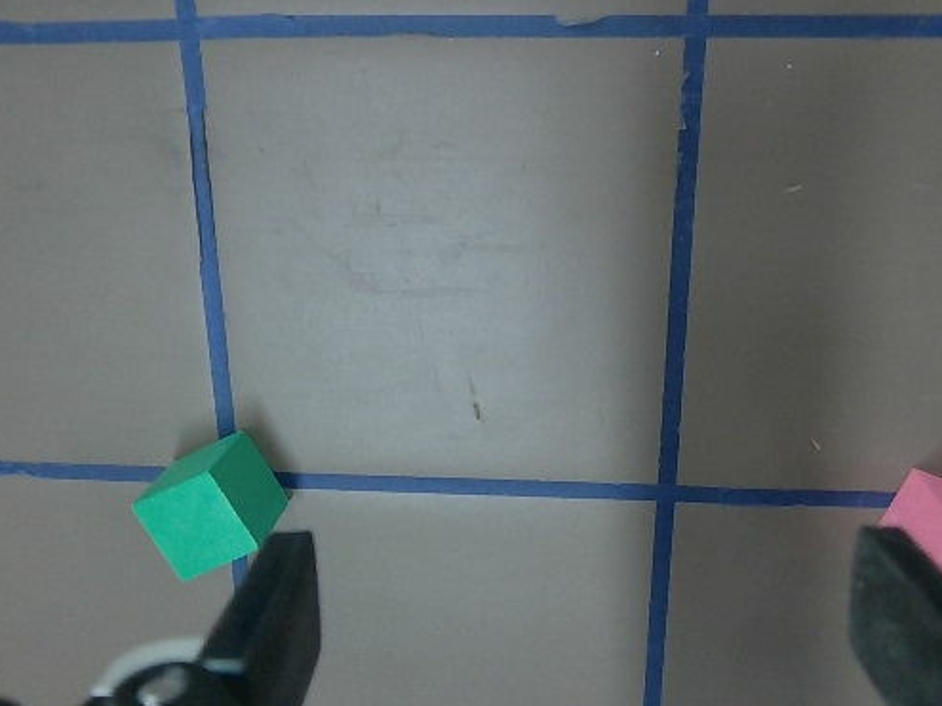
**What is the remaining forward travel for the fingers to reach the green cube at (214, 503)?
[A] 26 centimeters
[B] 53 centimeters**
A

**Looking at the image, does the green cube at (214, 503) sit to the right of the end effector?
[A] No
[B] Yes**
A

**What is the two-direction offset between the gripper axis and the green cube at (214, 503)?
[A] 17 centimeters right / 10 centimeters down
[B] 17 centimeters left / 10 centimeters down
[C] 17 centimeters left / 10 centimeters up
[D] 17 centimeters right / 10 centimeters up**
B

